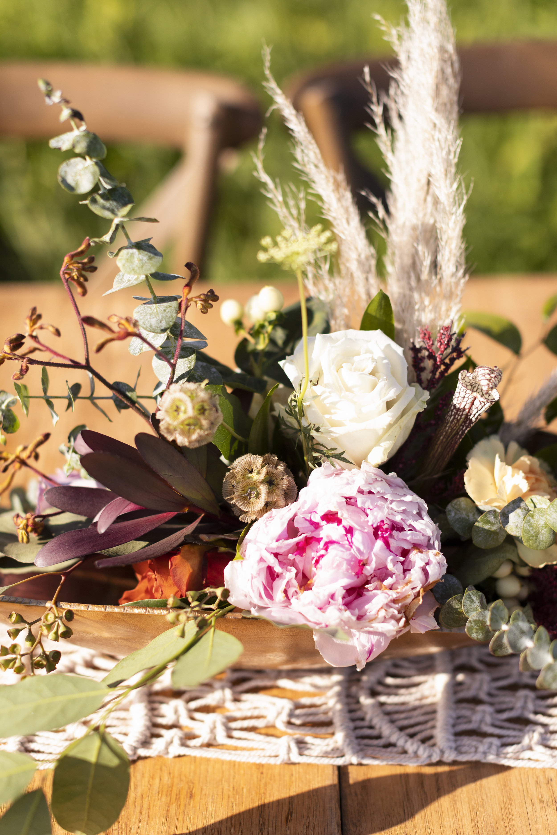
[INFO] the dried grass stalk located at <332, 210> grip opening: 0.047 m
